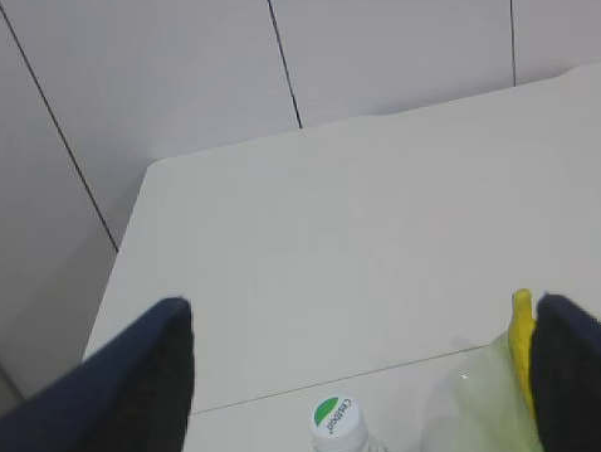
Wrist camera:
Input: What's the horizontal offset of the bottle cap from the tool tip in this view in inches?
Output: 0.4 in left
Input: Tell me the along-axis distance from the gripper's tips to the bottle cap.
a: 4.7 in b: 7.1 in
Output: b
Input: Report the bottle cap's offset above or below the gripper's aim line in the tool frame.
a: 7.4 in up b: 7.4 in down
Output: b
